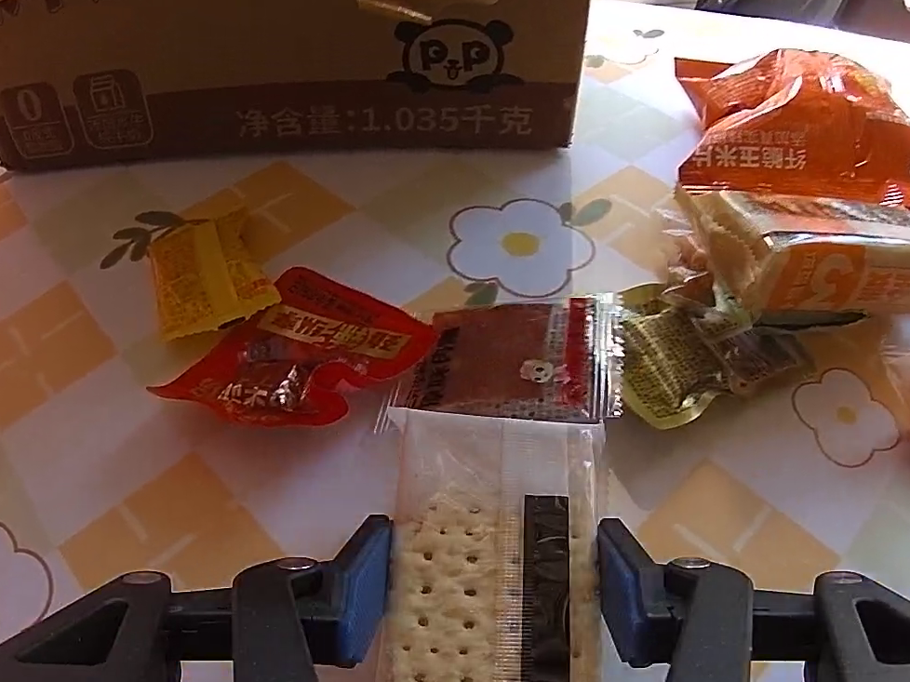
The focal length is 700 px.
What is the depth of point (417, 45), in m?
0.257
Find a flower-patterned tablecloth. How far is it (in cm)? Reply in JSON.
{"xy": [39, 335], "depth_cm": 22.7}
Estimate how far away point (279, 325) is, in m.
0.230
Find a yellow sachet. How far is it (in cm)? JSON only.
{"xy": [207, 284], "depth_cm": 23.0}
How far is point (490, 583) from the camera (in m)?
0.136
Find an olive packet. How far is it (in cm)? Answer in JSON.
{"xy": [690, 354], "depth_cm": 22.4}
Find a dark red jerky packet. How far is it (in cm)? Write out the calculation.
Pixel: (514, 363)
Opposite edges: (432, 350), (608, 362)
Size in the image = √((608 - 432)² + (362 - 350)²) = 176 px
Physical size ≈ 5.4 cm
Distance from the camera = focal length · physical size / size in the image = 700 · 5.4 / 176 = 21.5 cm
